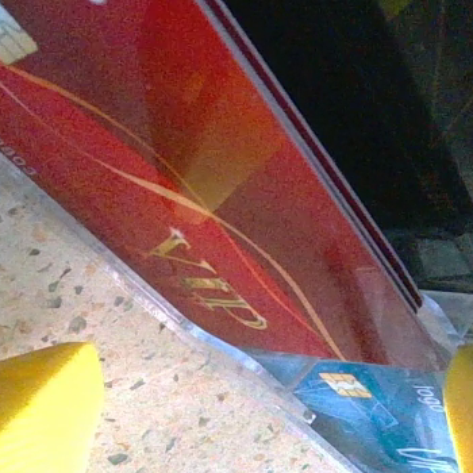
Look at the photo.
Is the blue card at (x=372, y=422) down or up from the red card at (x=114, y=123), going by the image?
down
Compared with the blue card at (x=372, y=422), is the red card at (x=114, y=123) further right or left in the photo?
left
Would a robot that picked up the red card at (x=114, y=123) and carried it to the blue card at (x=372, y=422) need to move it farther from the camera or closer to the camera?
farther
